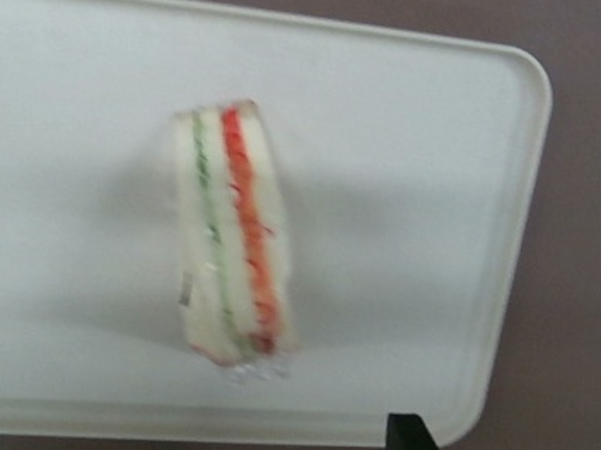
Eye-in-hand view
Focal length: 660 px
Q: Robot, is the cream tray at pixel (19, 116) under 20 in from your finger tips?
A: Yes.
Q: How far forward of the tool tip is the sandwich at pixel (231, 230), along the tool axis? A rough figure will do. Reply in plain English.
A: Measured along the approach axis, the fingertips are short of the sandwich at pixel (231, 230) by 0.20 m.
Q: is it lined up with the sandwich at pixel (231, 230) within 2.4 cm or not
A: Yes.
